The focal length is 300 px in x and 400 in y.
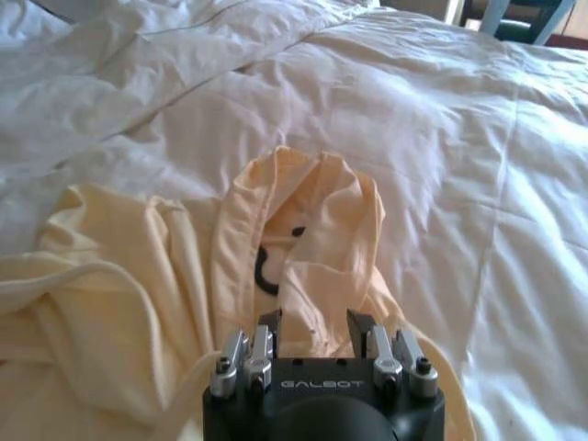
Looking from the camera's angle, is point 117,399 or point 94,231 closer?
point 117,399

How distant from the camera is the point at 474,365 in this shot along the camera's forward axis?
0.297 metres

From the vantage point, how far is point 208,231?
406 mm

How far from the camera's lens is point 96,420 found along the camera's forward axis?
0.872 feet

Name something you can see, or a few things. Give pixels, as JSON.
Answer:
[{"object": "clothes hanger", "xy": [261, 255]}]

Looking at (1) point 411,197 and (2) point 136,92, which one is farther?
(2) point 136,92

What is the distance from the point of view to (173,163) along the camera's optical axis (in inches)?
20.81

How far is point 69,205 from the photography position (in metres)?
0.375

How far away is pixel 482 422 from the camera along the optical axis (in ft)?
0.860

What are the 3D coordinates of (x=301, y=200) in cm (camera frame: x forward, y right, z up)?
(44.2, 0.6, 2.9)

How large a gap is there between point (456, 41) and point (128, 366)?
116.9cm

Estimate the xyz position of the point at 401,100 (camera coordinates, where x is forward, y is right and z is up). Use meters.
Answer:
(0.665, 0.231, 0.212)

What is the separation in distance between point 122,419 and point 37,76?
641mm

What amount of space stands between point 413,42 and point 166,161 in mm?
841

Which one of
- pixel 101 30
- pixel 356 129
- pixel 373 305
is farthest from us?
pixel 101 30

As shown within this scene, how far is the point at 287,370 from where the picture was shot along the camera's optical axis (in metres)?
0.137

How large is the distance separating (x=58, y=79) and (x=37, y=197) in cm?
24.3

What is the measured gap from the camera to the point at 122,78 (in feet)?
2.001
